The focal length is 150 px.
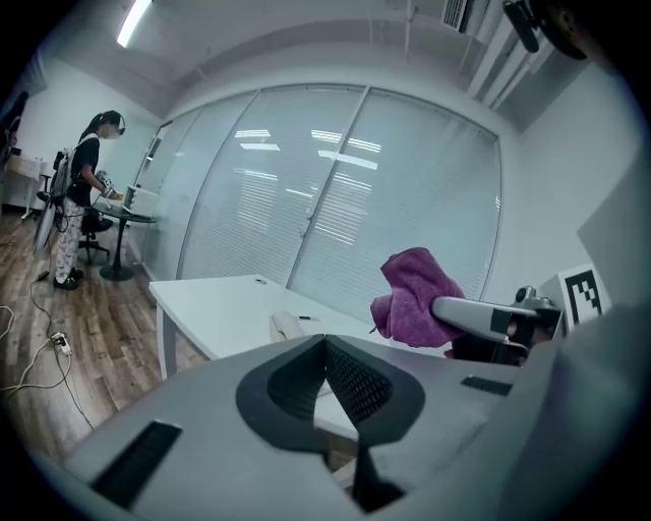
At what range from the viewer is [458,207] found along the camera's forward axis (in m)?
0.70

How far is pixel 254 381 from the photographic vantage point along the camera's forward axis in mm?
61

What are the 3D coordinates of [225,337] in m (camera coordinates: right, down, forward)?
(-0.238, 0.187, 0.306)

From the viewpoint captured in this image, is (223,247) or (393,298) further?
(223,247)

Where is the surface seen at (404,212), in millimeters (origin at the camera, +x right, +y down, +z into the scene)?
(431, -255, 769)

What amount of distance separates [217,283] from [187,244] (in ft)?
3.26

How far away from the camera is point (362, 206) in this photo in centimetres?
81.8

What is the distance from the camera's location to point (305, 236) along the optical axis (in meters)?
0.87

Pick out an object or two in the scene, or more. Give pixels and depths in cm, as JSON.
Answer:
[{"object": "table", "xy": [219, 306], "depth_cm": 41.1}, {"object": "cloth", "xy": [416, 298], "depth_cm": 14.7}, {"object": "telephone", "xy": [292, 327], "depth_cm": 32.4}]

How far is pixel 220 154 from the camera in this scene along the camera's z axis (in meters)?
1.07

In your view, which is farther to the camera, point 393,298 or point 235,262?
point 235,262

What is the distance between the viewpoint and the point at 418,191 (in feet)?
2.47

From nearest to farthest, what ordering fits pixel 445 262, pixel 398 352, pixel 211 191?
pixel 398 352 → pixel 445 262 → pixel 211 191

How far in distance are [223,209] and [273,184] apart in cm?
45.4

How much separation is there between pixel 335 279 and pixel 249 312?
48.5 cm

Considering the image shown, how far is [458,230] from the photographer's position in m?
0.70

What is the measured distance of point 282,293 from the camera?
0.76m

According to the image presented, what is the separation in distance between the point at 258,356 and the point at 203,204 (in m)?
1.51
